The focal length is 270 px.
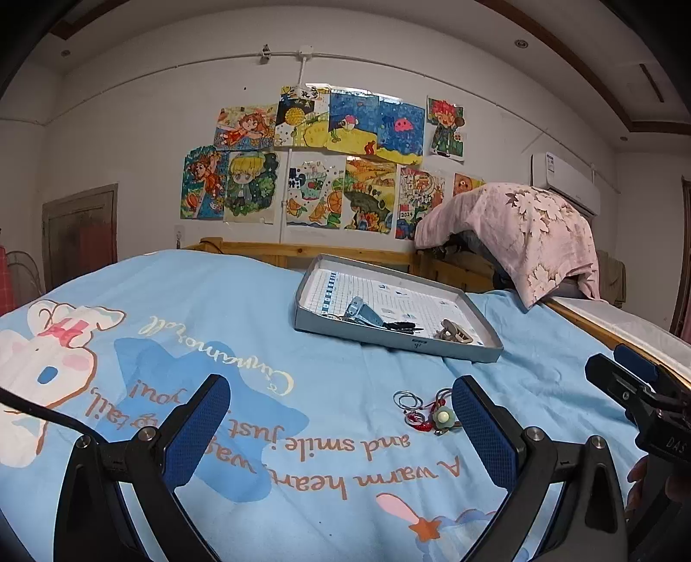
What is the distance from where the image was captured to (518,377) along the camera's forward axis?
1.054 ft

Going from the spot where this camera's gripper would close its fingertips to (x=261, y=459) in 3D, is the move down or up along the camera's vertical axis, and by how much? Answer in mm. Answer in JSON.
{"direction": "down", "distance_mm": 94}

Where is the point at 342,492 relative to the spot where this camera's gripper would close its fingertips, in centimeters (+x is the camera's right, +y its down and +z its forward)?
(0.1, 11.2, 3.6)

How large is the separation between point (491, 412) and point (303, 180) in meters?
1.26

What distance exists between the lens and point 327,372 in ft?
1.03

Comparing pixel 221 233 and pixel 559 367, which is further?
pixel 221 233

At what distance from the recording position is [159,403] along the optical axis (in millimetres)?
176

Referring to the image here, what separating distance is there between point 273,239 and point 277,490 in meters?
1.19

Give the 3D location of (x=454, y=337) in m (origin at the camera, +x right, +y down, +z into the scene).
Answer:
(0.177, 0.058, 0.390)

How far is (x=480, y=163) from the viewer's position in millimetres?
1218

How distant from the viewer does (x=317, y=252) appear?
122.6 cm

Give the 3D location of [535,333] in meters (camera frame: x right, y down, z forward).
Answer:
(0.382, 0.064, 0.418)

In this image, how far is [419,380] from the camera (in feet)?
1.07

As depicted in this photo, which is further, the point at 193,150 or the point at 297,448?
the point at 193,150

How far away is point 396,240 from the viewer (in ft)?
4.27

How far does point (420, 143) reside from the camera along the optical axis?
1.16 m

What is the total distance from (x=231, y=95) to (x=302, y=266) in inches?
38.97

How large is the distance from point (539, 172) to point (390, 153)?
1016mm

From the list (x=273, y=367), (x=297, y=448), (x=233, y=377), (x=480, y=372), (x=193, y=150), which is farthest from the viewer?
(x=193, y=150)

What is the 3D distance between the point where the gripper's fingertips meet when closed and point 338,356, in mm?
221

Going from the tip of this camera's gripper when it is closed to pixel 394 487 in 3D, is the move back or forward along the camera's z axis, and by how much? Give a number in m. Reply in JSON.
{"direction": "forward", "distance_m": 0.041}

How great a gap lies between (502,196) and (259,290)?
2.449 ft

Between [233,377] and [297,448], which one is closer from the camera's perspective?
[297,448]

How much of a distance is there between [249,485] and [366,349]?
261mm

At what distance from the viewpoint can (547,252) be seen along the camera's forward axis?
533 mm

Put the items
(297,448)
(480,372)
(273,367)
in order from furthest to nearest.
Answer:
(480,372), (273,367), (297,448)

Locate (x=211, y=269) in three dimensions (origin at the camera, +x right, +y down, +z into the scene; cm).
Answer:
(-21.4, -5.2, 39.8)
